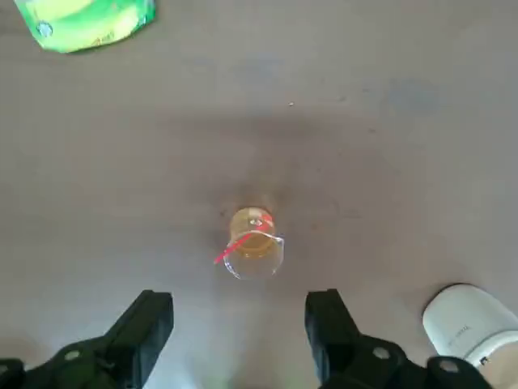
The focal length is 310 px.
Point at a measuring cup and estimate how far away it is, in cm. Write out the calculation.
Pixel: (257, 257)
Edge pixels: (249, 279), (262, 209)
Size in the image = √((262 − 249)² + (279 − 209)²) = 71 px
True size ≈ 10.4 cm
Depth = focal length × true size / size in the image = 310 × 10.4 / 71 = 45.4 cm
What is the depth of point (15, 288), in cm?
53.6
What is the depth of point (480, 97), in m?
0.445
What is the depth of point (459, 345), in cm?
47.7
